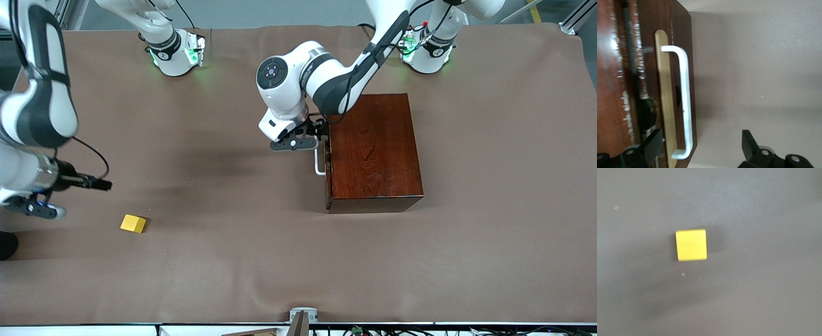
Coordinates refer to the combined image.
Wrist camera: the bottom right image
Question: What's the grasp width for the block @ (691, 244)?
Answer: Roughly 2.1 in.

